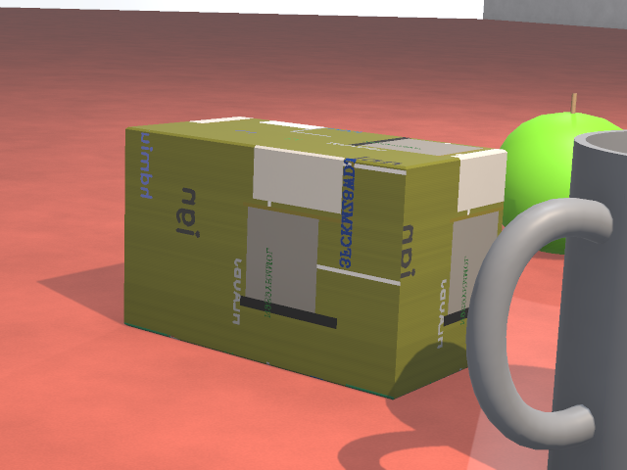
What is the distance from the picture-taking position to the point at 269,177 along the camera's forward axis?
1.384 feet

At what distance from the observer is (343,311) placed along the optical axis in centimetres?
41.0

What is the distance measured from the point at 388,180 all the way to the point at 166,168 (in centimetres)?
9.9

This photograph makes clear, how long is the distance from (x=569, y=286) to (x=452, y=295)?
99 mm

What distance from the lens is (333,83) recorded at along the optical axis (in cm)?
168.3

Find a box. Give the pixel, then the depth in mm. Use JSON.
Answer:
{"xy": [310, 246], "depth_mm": 415}

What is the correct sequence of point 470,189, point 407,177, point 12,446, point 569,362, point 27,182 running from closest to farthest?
point 569,362
point 12,446
point 407,177
point 470,189
point 27,182

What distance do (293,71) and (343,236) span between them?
1492mm

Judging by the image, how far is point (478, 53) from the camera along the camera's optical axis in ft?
8.673

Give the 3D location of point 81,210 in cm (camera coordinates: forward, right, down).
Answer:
(70.9, -13.4, -1.4)

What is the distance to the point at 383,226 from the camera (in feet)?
1.297

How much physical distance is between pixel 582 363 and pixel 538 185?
29.3cm

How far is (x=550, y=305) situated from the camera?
1.749ft

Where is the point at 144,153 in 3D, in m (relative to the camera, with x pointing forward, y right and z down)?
(0.458, -0.063, -0.031)

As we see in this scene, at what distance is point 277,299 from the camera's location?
427 millimetres

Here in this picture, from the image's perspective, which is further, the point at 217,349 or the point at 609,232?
the point at 217,349

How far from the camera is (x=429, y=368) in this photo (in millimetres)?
418

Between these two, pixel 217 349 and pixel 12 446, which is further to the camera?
pixel 217 349
